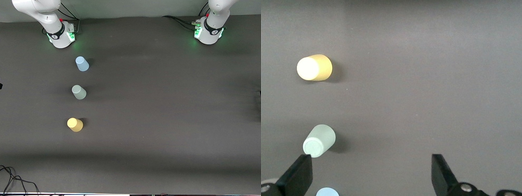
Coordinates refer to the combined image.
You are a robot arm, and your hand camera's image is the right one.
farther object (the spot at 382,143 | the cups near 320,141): The spot at 382,143
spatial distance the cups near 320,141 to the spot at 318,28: 0.309 metres
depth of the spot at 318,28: 0.555 metres
